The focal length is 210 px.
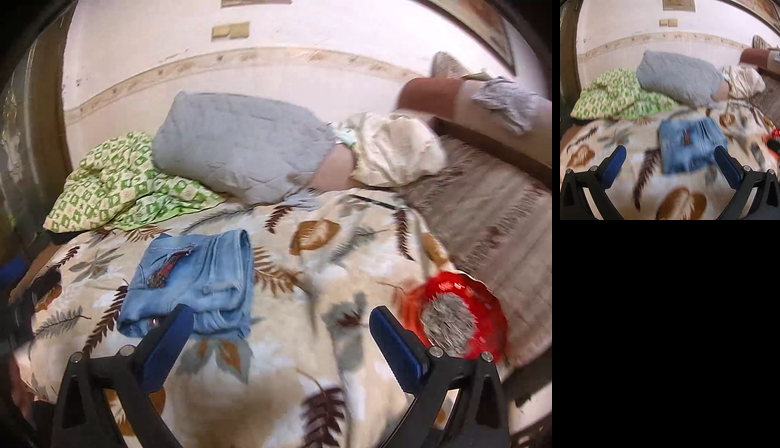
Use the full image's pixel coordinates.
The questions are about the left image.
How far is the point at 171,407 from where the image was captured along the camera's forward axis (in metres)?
0.174

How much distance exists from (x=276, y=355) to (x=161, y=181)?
0.600 meters

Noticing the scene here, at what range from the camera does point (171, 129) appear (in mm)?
587

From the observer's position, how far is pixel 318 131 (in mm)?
599

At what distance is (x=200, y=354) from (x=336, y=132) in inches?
29.53

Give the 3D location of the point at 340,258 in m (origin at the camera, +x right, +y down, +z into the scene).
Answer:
(0.104, 0.027, 0.357)

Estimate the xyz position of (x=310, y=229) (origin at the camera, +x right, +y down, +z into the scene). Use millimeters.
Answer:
(71, -29, 485)

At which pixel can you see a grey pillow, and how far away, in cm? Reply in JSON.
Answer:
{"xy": [238, 144], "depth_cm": 54.5}

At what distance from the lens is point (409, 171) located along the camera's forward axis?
0.582 m

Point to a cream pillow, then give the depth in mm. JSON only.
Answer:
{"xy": [394, 152], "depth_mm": 606}

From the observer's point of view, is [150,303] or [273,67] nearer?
[150,303]

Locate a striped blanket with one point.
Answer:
(490, 221)

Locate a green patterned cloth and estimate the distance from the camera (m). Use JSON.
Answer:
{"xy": [118, 187], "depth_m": 0.474}

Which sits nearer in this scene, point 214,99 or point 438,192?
point 438,192

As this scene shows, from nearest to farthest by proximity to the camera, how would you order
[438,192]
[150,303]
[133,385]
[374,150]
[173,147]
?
[133,385] → [150,303] → [438,192] → [173,147] → [374,150]

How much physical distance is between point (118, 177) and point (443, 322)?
86.4 centimetres

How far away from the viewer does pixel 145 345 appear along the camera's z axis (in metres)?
0.068

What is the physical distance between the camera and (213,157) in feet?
1.772

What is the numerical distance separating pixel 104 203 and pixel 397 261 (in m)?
0.782

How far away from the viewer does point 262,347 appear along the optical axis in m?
0.258

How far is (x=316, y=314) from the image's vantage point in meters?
0.282
